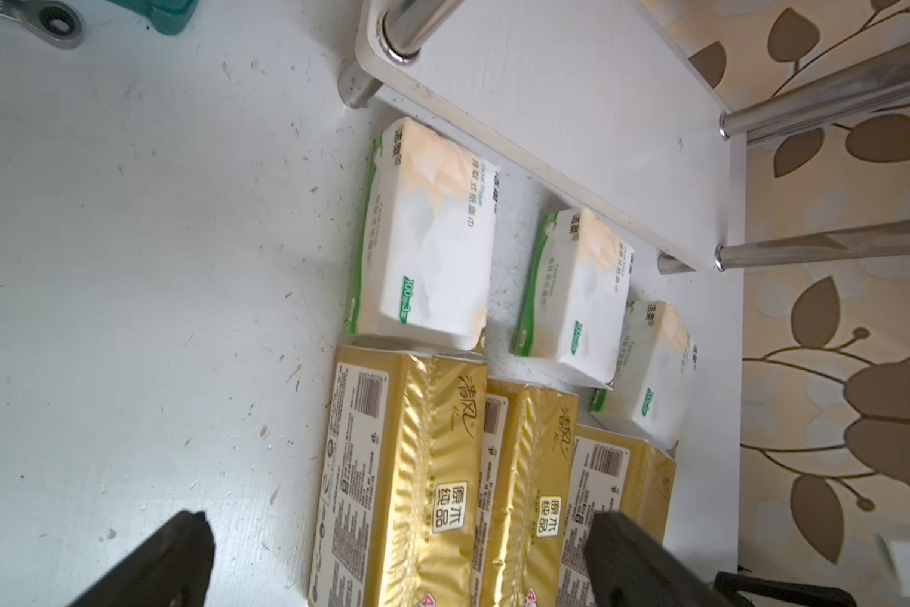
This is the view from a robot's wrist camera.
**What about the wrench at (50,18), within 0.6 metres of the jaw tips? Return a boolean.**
True

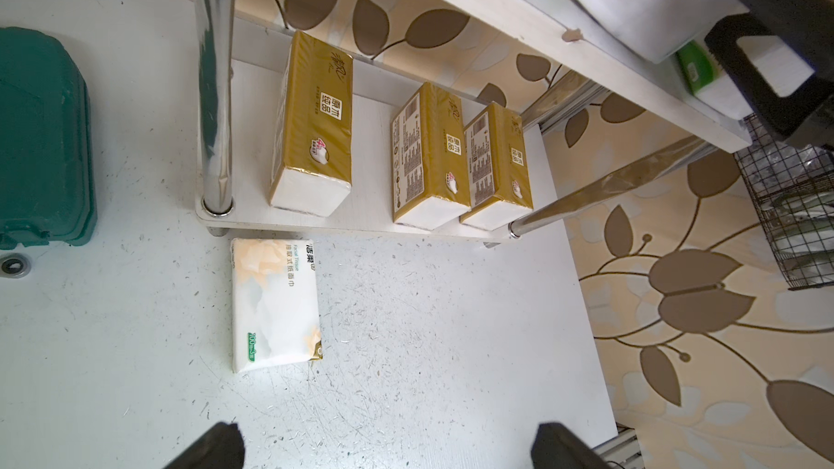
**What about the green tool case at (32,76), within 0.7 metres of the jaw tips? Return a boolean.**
True

